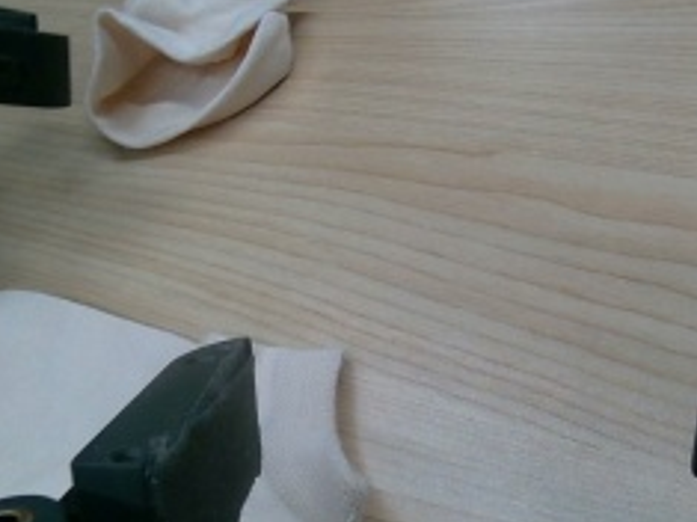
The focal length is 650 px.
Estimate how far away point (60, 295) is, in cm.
21.9
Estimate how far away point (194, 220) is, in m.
0.223
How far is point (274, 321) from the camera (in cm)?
18.8
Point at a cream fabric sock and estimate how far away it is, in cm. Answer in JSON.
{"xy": [194, 45], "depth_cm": 24.3}
